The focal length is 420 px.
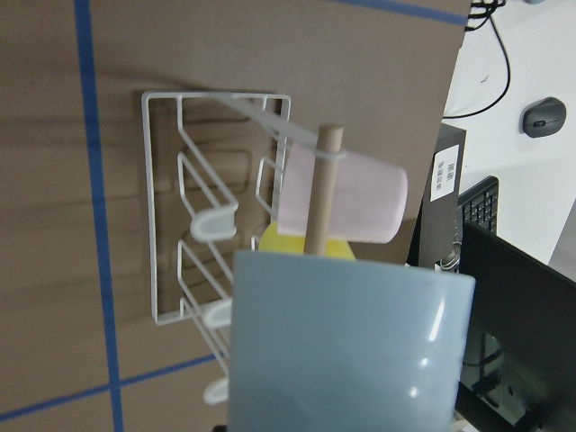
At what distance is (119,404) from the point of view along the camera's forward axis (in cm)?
44.8

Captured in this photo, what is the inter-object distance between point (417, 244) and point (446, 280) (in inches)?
22.92

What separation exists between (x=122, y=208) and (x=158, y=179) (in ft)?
0.13

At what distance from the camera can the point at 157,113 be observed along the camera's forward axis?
0.34 m

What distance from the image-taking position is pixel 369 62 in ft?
1.40

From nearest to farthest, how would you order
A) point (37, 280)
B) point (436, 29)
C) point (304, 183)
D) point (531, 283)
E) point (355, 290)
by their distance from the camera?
point (355, 290) < point (304, 183) < point (37, 280) < point (436, 29) < point (531, 283)

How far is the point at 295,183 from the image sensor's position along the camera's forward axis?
27.6 centimetres

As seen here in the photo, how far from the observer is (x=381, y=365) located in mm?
108

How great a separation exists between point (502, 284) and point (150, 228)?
46.2 centimetres

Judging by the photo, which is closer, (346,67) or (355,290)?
(355,290)

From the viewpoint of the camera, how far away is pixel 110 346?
41.1 cm

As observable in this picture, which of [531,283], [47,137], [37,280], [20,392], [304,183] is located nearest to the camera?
[304,183]

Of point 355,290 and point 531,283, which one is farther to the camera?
point 531,283

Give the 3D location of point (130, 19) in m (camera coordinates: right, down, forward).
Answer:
(-0.116, -0.144, 0.306)

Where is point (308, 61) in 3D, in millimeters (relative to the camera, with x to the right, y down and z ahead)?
(18, -144, 393)

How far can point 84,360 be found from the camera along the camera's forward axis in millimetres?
403

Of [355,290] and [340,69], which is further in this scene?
[340,69]

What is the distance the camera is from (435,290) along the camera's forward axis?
109mm

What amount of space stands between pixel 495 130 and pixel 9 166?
74.2 centimetres

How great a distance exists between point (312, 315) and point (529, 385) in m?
0.63

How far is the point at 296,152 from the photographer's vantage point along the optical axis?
0.911 ft

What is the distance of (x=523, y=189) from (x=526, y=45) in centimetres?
31.3

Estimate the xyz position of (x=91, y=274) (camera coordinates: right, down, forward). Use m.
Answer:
(-0.176, 0.053, 0.371)
